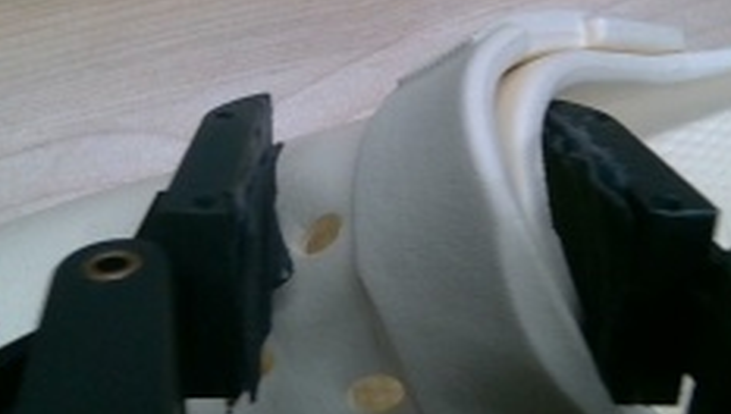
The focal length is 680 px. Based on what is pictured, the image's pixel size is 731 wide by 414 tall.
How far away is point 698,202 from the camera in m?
0.076

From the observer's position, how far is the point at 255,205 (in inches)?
3.50

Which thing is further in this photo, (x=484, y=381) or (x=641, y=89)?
(x=641, y=89)

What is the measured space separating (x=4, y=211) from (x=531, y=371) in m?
0.140

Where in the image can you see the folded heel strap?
[456,239]

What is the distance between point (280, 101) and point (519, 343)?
0.114 meters

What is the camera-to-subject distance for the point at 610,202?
0.082 meters

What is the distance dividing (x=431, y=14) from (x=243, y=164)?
0.118m

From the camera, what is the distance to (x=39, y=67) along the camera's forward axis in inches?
6.81

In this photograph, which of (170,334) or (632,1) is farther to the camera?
(632,1)

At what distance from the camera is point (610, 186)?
83 millimetres

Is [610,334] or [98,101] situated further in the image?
[98,101]

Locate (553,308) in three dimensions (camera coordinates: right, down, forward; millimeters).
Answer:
(21, 12, 80)

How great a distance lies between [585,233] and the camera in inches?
3.44

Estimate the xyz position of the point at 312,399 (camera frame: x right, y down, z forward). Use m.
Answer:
(-0.009, 0.032, 0.115)

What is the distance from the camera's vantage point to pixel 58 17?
17.6cm

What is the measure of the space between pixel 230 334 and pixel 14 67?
0.131m

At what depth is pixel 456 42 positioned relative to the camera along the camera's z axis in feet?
0.619
